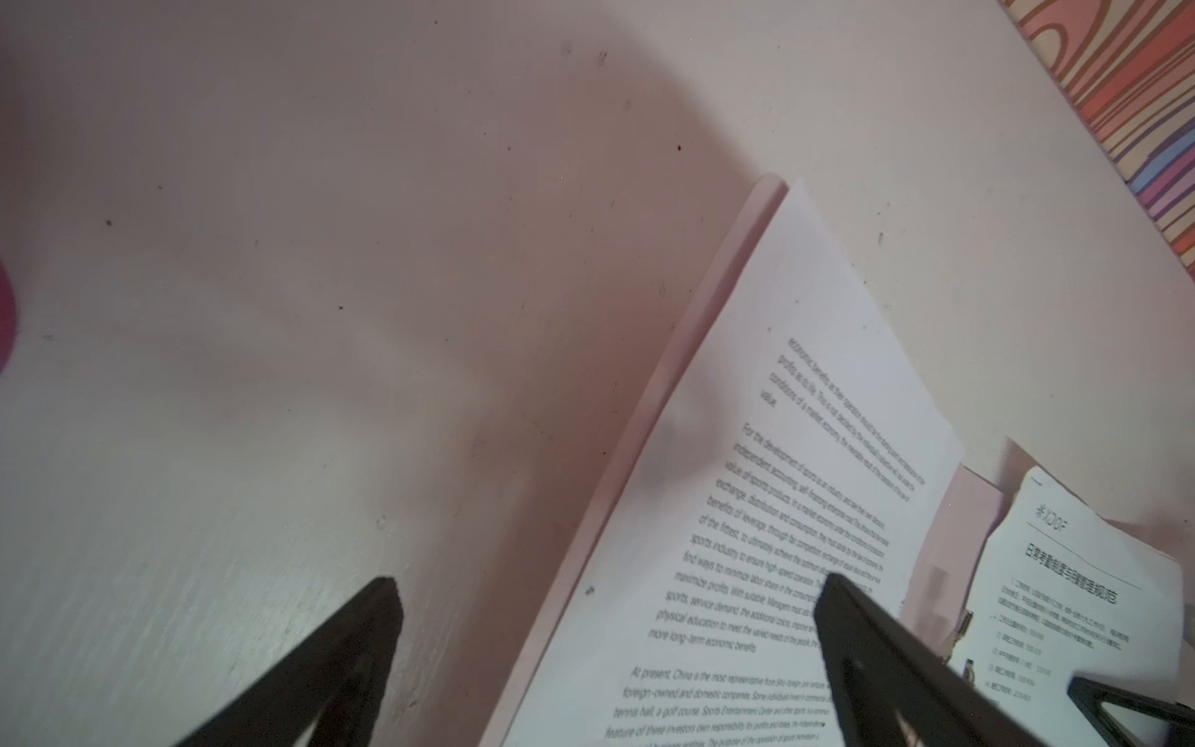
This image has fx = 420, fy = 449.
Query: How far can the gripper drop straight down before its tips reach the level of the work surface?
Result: 7 cm
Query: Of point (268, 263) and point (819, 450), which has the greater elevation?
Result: Point (819, 450)
